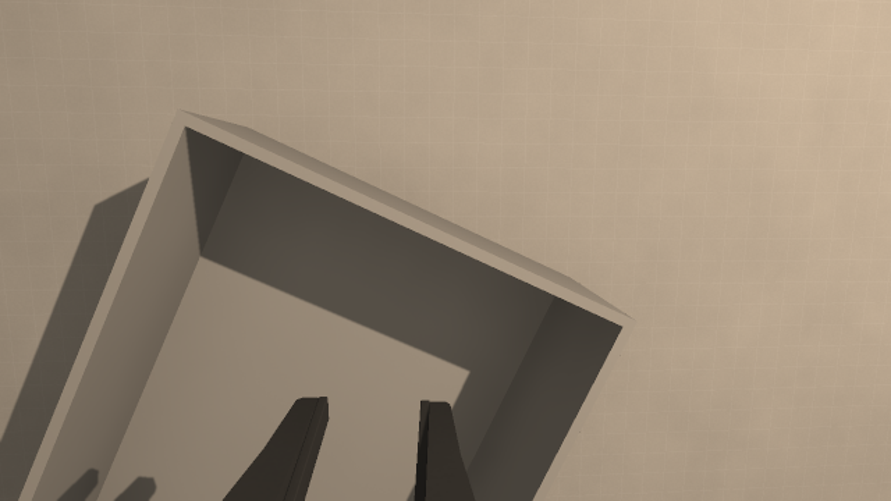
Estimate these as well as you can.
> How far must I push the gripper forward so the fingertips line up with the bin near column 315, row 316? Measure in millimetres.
119
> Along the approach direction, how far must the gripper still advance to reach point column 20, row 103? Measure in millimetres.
133
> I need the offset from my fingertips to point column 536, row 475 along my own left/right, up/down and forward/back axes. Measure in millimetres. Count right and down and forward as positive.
42, 73, 58
